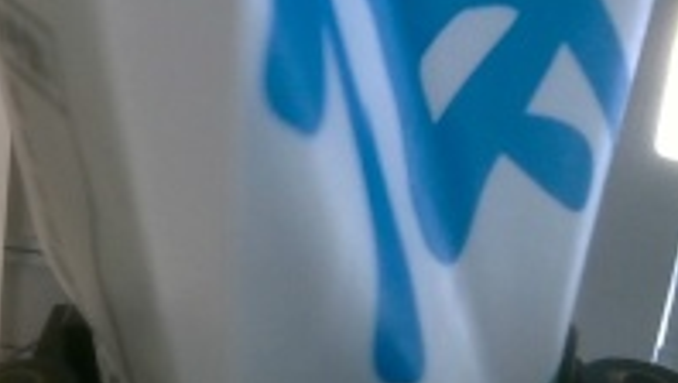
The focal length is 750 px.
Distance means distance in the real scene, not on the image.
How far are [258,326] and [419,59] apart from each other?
0.026 metres

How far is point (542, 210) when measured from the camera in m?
0.070

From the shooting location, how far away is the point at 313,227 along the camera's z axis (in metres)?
0.060

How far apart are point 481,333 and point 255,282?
2.3 cm

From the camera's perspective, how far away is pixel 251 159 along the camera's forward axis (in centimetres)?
5.7

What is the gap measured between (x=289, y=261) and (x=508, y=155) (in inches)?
0.86

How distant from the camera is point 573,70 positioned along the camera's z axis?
6.8 cm

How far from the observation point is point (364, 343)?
65mm

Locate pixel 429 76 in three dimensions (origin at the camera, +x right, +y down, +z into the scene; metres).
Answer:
(0.007, -0.010, 0.065)

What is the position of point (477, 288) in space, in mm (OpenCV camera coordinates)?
(12, 9, 70)

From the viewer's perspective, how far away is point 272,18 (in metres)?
0.055

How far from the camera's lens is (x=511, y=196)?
69mm

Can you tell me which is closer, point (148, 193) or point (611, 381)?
point (148, 193)

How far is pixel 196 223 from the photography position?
0.058 metres

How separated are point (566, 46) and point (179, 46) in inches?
1.30

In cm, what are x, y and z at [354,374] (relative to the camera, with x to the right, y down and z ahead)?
(0.1, 1.6, 6.5)

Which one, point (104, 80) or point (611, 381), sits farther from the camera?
point (611, 381)

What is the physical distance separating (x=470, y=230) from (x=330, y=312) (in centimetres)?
1.5

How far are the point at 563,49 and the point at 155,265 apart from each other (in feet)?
0.127

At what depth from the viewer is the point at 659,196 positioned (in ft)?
7.048
